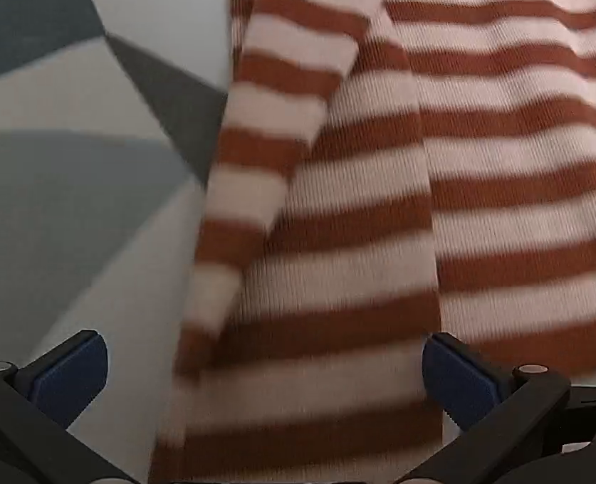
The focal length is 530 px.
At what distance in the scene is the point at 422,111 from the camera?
0.616ft

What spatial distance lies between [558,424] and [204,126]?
5.92 inches

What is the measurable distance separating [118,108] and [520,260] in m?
0.15

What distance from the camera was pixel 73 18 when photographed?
0.687 ft

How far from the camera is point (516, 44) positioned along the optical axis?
20.2cm

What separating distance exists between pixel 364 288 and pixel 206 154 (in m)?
0.07

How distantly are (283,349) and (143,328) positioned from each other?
0.143 ft

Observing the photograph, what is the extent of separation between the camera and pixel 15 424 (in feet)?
0.23

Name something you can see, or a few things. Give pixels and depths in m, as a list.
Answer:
- rust-and-pink striped knit sweater [510, 82]: 0.195 m
- tablecloth [13, 40]: 0.204 m

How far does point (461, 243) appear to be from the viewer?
167mm

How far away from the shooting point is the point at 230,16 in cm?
21.0

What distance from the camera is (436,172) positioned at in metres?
0.18

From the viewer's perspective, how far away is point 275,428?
14.1 cm

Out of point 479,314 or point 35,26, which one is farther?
point 35,26

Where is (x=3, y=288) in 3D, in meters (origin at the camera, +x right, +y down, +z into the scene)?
(-0.098, 0.017, 0.157)

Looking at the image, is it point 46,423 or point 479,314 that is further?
point 479,314

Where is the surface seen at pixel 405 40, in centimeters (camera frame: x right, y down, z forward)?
(4.5, -8.2, 20.2)

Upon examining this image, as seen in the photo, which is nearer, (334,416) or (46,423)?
(46,423)
